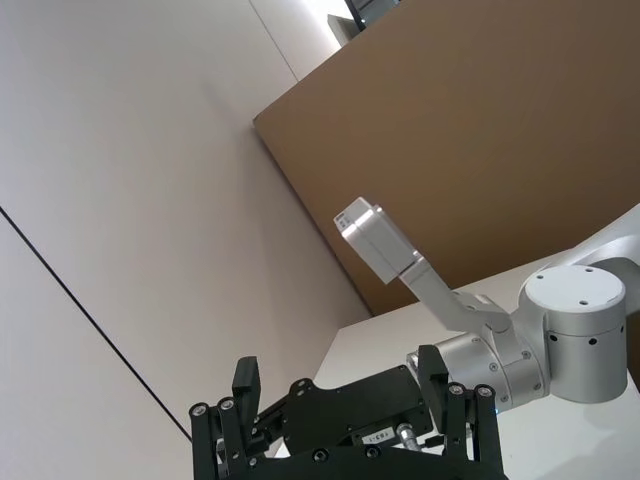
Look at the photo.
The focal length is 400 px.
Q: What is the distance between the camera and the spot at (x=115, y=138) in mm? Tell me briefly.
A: About 594 millimetres from the camera.
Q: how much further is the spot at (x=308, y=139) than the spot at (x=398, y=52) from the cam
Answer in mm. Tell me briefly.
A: My estimate is 125 millimetres.
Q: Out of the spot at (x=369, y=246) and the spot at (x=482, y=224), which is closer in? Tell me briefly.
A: The spot at (x=369, y=246) is nearer.
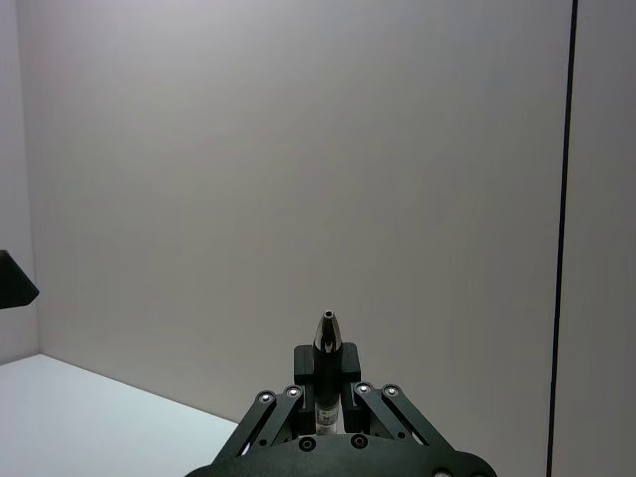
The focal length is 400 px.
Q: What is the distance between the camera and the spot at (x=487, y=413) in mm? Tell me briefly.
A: About 418 millimetres from the camera.
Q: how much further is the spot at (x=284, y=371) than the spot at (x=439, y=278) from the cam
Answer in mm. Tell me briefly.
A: My estimate is 118 millimetres.
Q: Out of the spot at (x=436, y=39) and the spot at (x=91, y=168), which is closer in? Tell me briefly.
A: The spot at (x=436, y=39) is nearer.
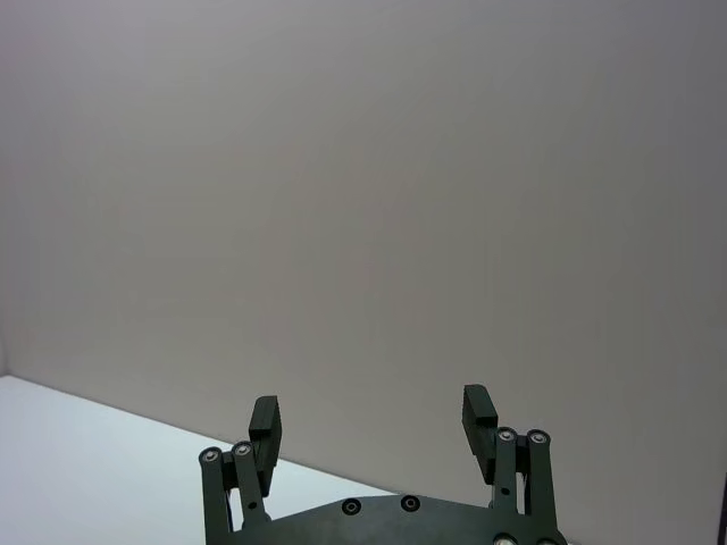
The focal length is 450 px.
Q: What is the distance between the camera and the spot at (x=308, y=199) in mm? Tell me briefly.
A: About 433 millimetres from the camera.
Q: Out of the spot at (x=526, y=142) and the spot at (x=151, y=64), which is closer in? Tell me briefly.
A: The spot at (x=526, y=142) is nearer.
